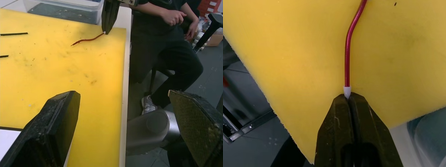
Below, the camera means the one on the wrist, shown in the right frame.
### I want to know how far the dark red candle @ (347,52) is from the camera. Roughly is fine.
About 9 cm.

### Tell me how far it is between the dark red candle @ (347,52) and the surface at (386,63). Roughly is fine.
About 3 cm.

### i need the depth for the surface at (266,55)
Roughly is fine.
About 10 cm.

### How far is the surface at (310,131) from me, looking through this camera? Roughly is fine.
About 11 cm.

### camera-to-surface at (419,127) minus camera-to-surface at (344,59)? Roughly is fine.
About 2 cm.

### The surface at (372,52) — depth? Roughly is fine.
About 9 cm.

